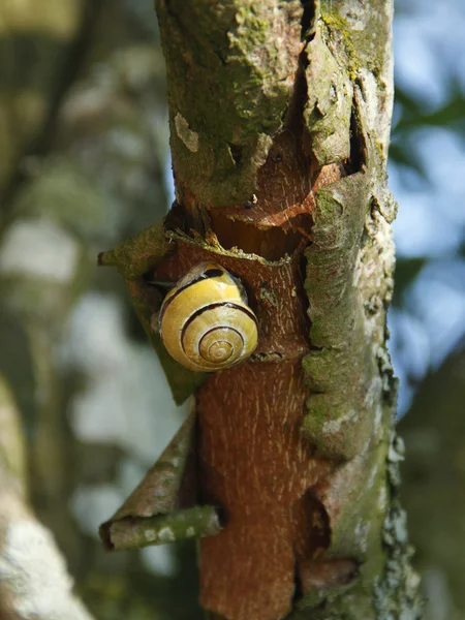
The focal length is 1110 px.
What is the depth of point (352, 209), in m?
0.203
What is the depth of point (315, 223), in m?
0.201
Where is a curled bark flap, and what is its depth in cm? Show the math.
Pixel: (162, 501)
Endpoints: (129, 548), (194, 417)
Span in pixels = √((194 − 129)² + (548 − 417)²) = 146 px
Real span ≈ 3.1 cm
Distance = focal length × real span ÷ span in pixels = 1110 × 3.1 ÷ 146 = 23.6 cm
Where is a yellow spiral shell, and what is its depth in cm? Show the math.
Pixel: (208, 320)
Endpoints: (198, 265), (216, 369)
Span in pixels = √((216 − 198)² + (369 − 265)²) = 106 px
Real span ≈ 2.0 cm
Distance = focal length × real span ÷ span in pixels = 1110 × 2.0 ÷ 106 = 20.9 cm
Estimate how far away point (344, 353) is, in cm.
21.8
